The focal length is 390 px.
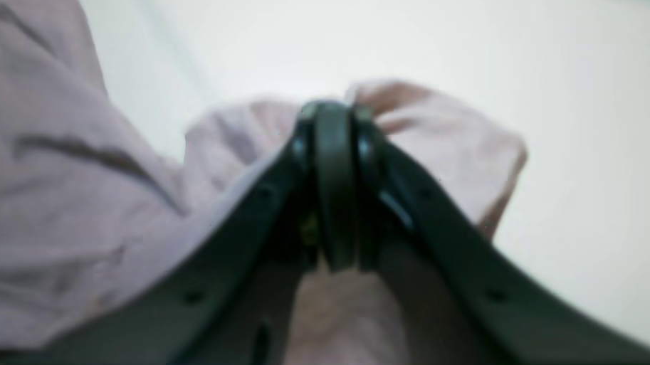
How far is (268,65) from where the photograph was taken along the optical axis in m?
0.329

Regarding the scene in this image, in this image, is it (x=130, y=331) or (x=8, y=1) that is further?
(x=8, y=1)

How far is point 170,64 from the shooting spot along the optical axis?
0.342 m

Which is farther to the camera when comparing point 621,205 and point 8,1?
point 8,1

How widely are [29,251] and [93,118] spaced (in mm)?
107

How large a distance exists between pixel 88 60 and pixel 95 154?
0.325 ft

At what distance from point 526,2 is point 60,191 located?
1.336 ft

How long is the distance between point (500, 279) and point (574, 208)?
9.65 inches

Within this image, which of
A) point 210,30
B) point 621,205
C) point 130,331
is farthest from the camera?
point 210,30

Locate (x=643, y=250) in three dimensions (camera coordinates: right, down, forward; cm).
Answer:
(20.9, 4.5, 24.4)

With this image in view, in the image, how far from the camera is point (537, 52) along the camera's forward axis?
0.997 feet

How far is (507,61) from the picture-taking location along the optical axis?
0.304 metres

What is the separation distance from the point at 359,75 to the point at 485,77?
101 mm

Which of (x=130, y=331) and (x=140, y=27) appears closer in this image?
(x=130, y=331)

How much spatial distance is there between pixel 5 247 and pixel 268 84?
223 millimetres

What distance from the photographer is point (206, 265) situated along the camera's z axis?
0.222ft

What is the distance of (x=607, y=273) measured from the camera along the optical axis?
24.3cm

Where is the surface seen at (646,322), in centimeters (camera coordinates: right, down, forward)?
(19.8, 8.6, 23.1)

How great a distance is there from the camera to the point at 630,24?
0.302 meters

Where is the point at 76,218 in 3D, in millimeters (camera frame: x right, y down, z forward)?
(-181, 26, 297)

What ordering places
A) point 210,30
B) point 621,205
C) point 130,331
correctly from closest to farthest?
point 130,331
point 621,205
point 210,30

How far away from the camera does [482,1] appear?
1.070 feet

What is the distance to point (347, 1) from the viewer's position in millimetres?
341
